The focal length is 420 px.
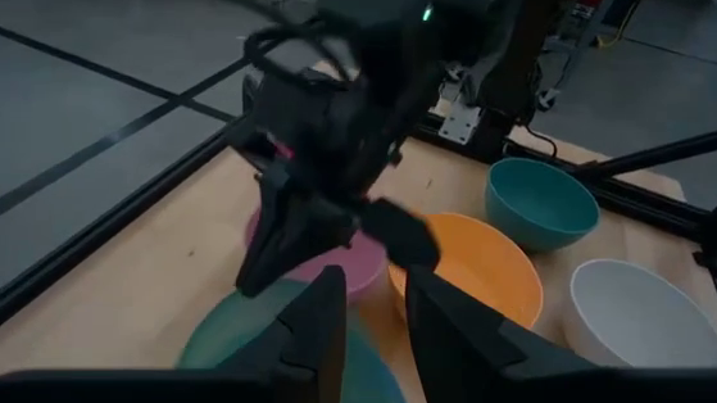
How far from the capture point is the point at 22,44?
2143mm

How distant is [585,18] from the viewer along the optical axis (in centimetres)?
300.2

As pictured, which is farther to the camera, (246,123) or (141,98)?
(141,98)

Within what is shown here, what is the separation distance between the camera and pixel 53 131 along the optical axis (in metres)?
1.687

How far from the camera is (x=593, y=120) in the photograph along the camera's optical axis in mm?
2677

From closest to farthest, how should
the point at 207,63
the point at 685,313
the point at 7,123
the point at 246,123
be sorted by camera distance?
1. the point at 246,123
2. the point at 685,313
3. the point at 7,123
4. the point at 207,63

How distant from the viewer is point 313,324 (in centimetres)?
7.1

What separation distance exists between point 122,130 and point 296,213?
1838mm

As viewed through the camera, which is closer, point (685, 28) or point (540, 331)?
point (540, 331)

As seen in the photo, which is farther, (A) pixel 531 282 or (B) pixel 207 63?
(B) pixel 207 63

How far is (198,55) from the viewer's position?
7.895ft

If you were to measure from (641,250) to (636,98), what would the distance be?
118.58 inches

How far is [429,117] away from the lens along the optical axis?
788mm

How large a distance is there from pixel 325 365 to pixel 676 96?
404.1cm

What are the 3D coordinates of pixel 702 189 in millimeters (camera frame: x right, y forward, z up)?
(1769, 2197, 61)

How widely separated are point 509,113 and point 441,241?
269 millimetres

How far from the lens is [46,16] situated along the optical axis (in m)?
2.425

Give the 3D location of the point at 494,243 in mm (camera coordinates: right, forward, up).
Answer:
(156, 486, -49)

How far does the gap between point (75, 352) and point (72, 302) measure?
5.8cm

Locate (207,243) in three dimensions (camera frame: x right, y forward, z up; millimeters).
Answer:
(-181, 487, -50)

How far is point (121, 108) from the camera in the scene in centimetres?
189.0

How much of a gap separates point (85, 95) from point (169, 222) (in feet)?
6.054

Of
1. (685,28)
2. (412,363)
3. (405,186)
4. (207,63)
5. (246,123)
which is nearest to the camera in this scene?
(246,123)
